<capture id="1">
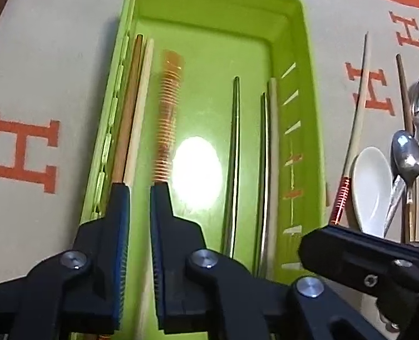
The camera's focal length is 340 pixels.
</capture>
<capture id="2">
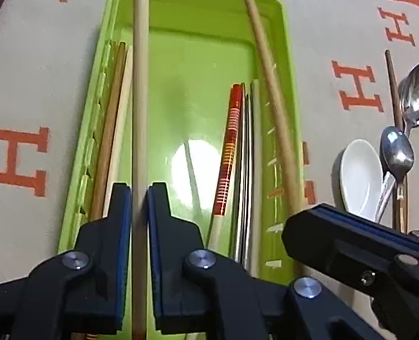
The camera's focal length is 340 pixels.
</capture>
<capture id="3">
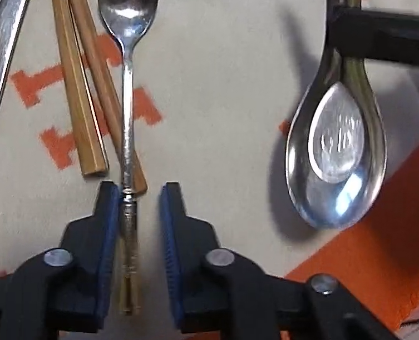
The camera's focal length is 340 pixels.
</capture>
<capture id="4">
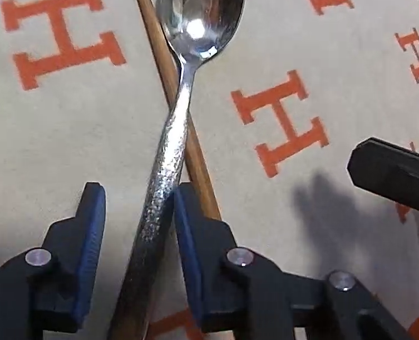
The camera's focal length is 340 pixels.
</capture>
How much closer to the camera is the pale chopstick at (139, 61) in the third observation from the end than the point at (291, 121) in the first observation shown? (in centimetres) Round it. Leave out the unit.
8
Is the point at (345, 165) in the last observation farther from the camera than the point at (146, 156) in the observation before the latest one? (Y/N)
Y.
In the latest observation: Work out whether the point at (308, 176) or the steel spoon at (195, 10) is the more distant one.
point at (308, 176)
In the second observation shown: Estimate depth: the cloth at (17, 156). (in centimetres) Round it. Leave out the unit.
19
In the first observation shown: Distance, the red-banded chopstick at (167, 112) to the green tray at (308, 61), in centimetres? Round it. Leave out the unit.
9
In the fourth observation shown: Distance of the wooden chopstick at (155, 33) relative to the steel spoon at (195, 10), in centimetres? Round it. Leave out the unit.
2
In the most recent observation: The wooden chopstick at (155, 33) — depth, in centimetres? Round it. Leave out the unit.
14
